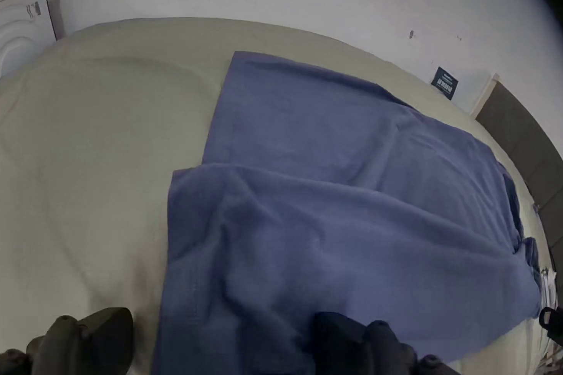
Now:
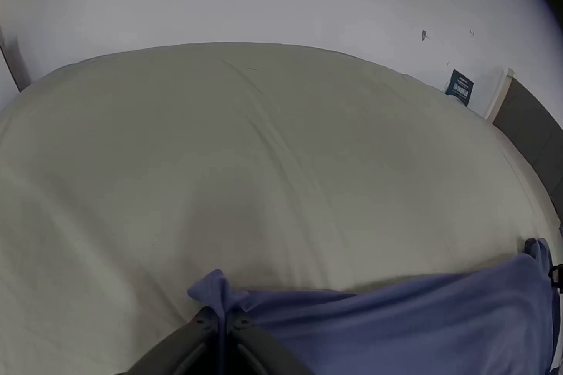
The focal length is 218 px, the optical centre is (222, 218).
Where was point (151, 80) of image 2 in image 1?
[194, 31]
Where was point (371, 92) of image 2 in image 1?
[347, 59]
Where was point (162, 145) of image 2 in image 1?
[212, 52]
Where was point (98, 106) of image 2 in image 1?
[159, 38]
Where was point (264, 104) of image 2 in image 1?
[270, 48]
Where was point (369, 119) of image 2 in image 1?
[337, 65]
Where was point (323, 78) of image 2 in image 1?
[313, 46]
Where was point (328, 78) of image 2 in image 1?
[317, 47]
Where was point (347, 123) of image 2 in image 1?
[321, 62]
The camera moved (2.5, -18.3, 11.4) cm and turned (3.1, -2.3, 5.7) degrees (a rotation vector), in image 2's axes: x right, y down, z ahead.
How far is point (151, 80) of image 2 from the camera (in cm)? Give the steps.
Same point in image 1: (194, 31)
Lens distortion: too large to triangulate
Depth by eye: about 30.0 cm
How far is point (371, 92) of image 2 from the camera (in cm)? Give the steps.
Same point in image 1: (347, 59)
Lens distortion: too large to triangulate
Depth by eye: about 28.1 cm
